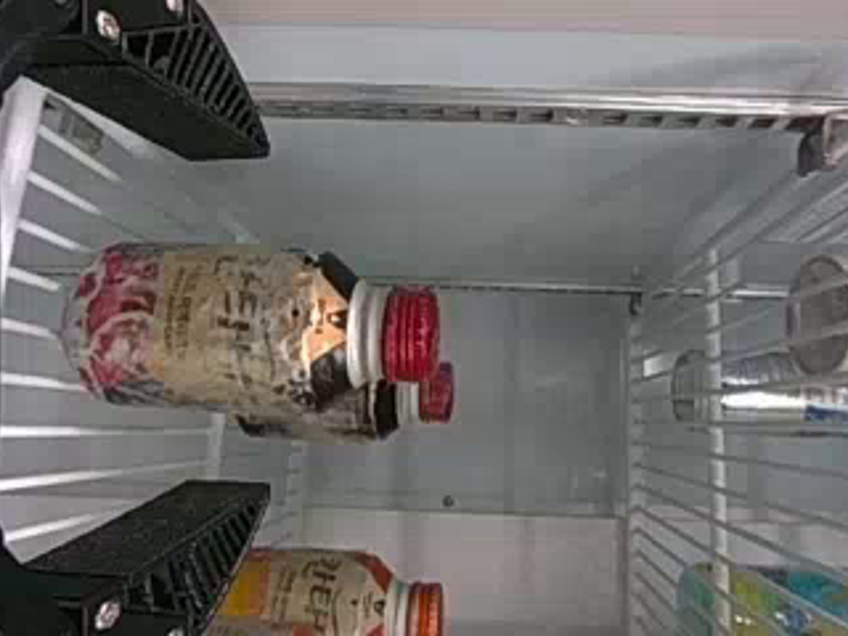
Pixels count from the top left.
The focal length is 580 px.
**Question:** From where this photo was taken, how far away is the red cap at (412, 324)? Answer in centimeters.
**Answer:** 21.2 cm.

**Question:** The length of the red cap at (412, 324) is what? Answer in centimeters.
**Answer:** 3.4 cm.

**Question:** need width of the red cap at (412, 324)
Answer in centimeters.
**Answer:** 2.0 cm.

